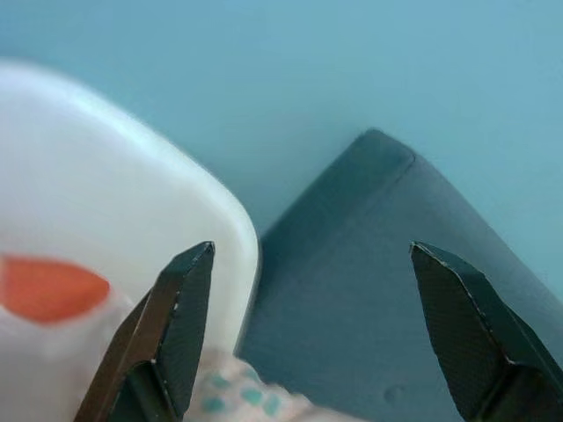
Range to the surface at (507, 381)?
The depth of the surface at (507, 381) is 7.1 centimeters.
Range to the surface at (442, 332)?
The depth of the surface at (442, 332) is 9.5 centimeters.
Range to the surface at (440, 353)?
The depth of the surface at (440, 353) is 9.6 centimeters.
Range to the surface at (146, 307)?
The depth of the surface at (146, 307) is 7.7 centimeters.
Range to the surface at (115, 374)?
The depth of the surface at (115, 374) is 6.8 centimeters.
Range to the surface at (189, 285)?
The depth of the surface at (189, 285) is 8.8 centimeters.
